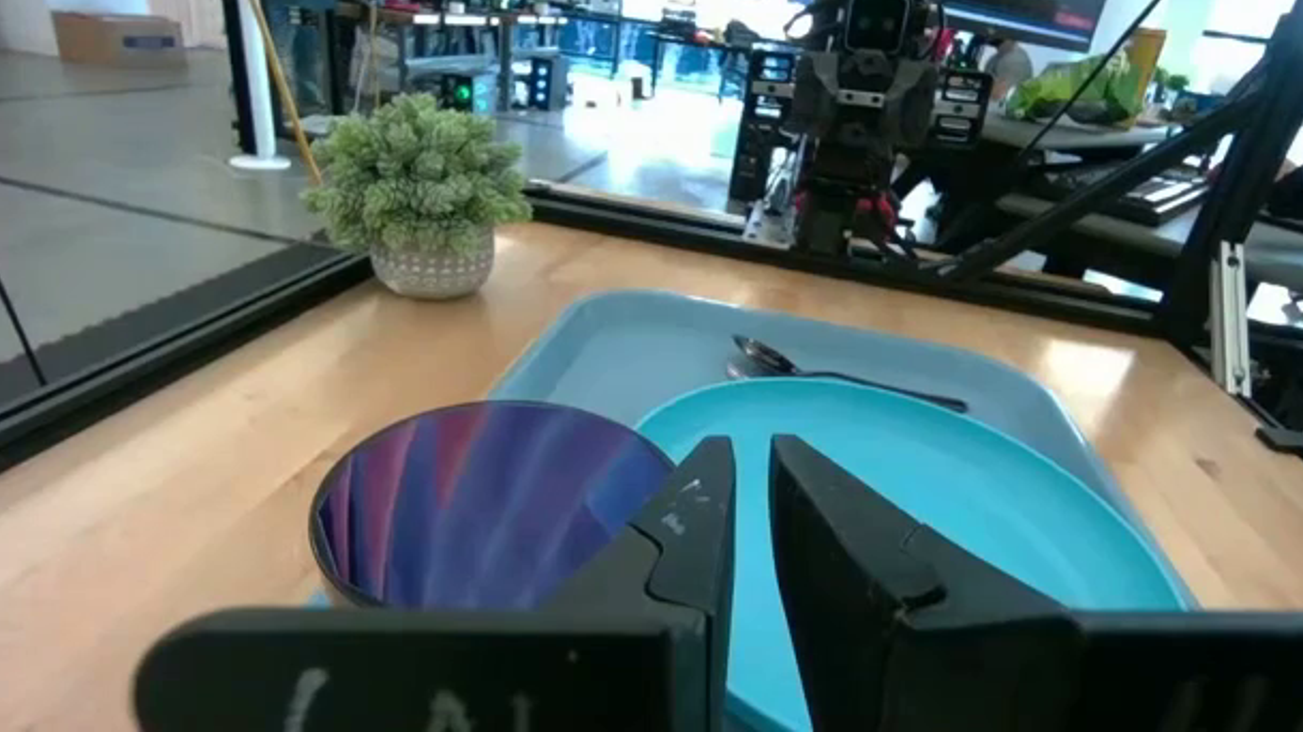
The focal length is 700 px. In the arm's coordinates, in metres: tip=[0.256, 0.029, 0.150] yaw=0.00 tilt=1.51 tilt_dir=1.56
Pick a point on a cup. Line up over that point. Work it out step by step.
Cup: pixel (495, 499)
Going straight down, the gripper lands: below the picture
Offset right in the picture ≈ -0.056 m
Offset up in the picture ≈ 0.073 m
Picture right, in the arm's axes = (cos(yaw), sin(yaw)) = (cos(0.00), sin(0.00)) = (1.000, 0.000)
Picture up, in the arm's axes = (-sin(yaw), cos(yaw)) = (0.000, 1.000)
Move = offset right × picture right + offset up × picture up = -0.056 × (1.000, 0.000) + 0.073 × (0.000, 1.000) = (-0.056, 0.073) m
New position = tip + move = (0.256, 0.029) + (-0.056, 0.073) = (0.200, 0.102) m
Length of the move = √((-0.056)² + 0.073²) = 0.092 m
Lined up before moving (within 0.02 m)? 0.092 ≥ 0.02, so no
